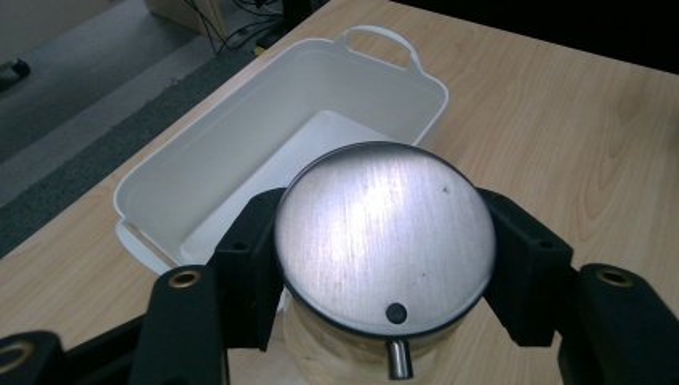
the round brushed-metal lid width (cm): 4.8
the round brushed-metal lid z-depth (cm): 7.5
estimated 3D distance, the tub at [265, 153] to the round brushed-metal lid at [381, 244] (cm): 33.5
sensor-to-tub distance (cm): 39.2
